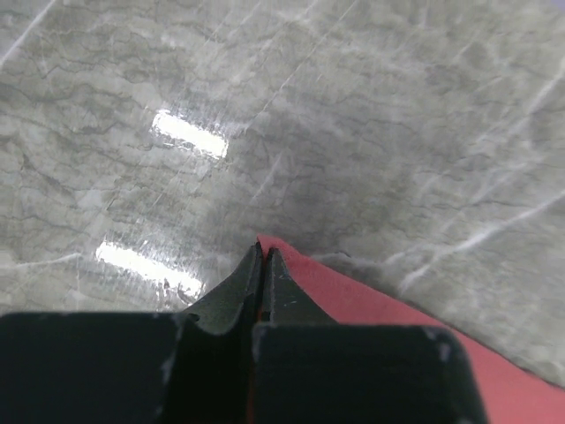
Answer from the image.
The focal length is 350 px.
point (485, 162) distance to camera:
18 cm
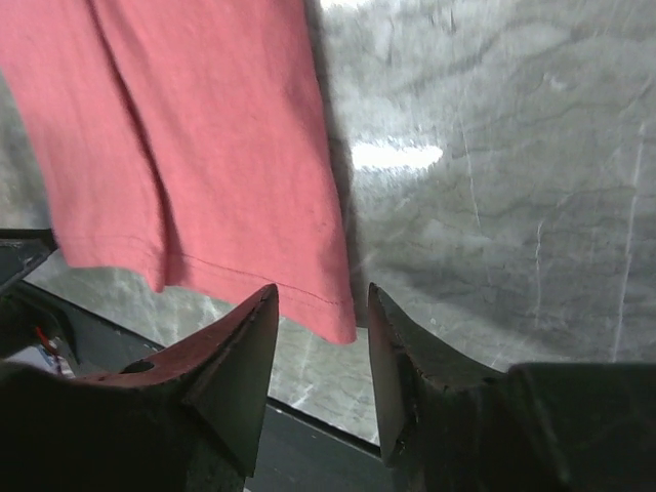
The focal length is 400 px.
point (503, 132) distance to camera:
12 cm
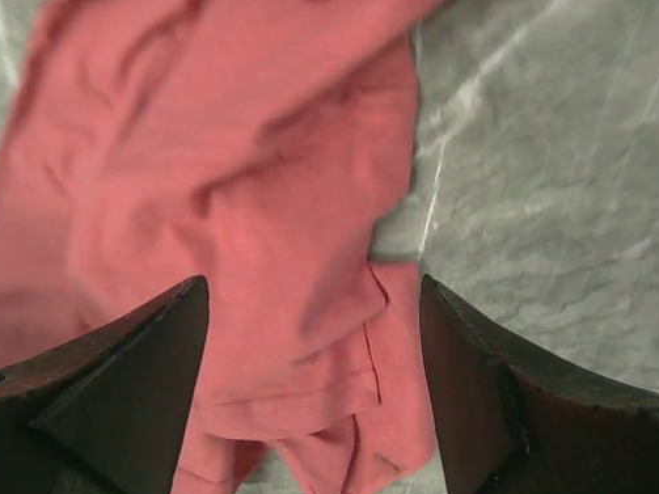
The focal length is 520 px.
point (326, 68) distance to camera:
22 cm
